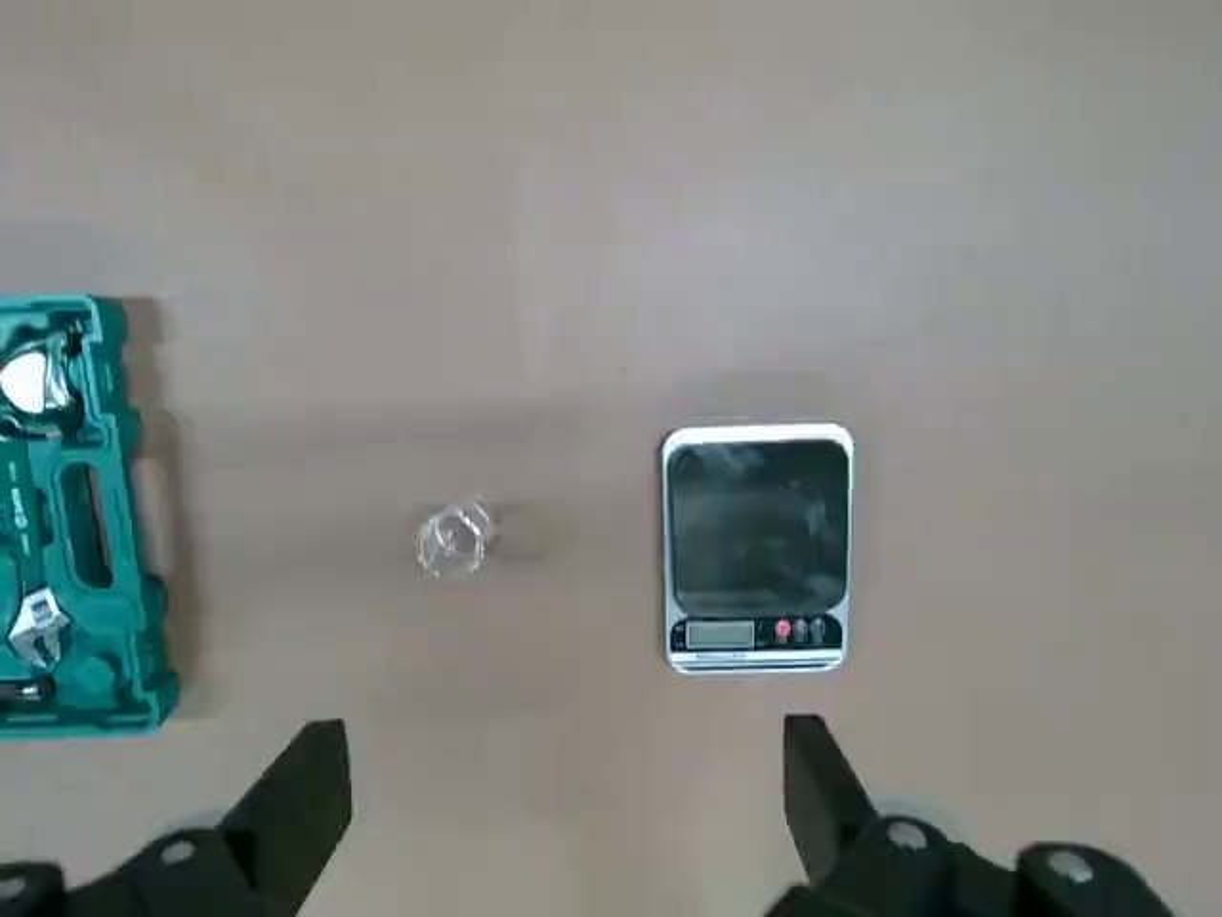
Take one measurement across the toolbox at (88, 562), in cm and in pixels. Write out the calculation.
Real span: about 33.8 cm
Opposite edges: (88, 297), (88, 734)
Apparent span = 734 - 297 = 437 px
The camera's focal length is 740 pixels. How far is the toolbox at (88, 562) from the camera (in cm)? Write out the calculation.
Distance from the camera = focal length * real span / apparent span = 740 * 33.8 / 437 = 57.2 cm
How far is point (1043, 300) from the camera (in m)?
0.567
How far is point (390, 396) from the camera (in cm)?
58.7
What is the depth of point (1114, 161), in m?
0.548
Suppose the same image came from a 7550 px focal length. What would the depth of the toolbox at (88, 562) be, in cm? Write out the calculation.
Distance from the camera = focal length * real span / apparent span = 7550 * 33.8 / 437 = 584.0 cm
